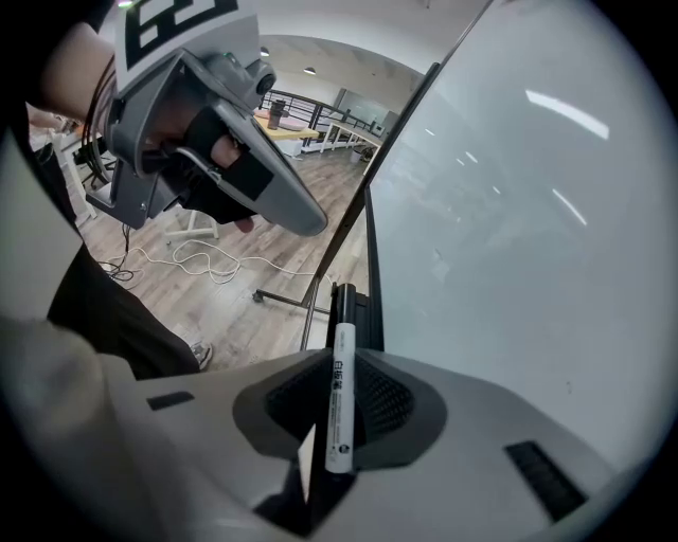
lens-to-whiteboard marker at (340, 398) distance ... 0.10 metres
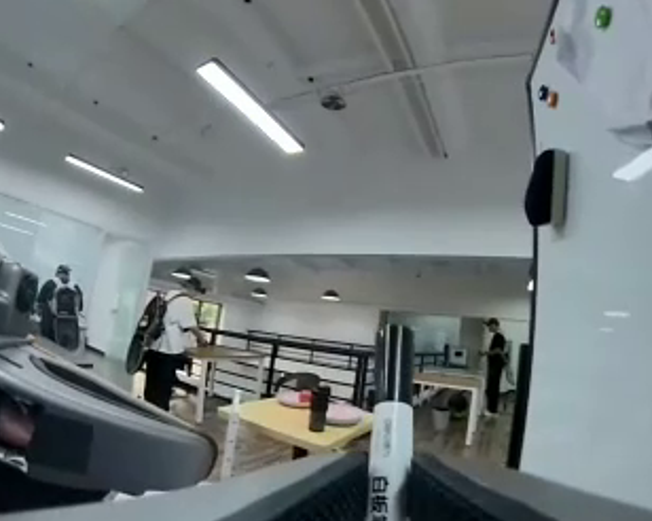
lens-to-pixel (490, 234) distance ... 2.94 metres
